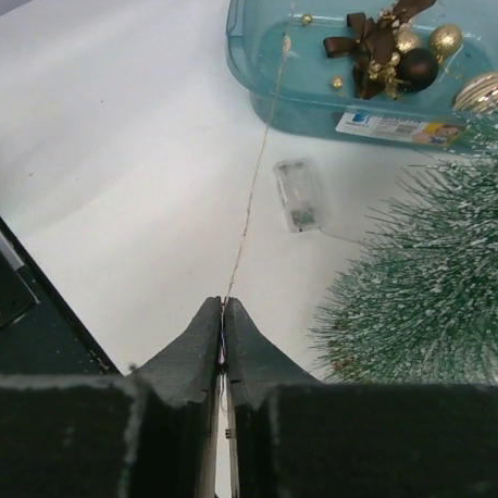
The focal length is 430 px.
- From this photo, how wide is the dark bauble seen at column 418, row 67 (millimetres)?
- From the image, the width of the dark bauble seen at column 418, row 67 is estimated at 45 mm.
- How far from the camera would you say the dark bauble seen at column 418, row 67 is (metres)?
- The dark bauble seen at column 418, row 67 has a depth from the camera of 0.474 m.
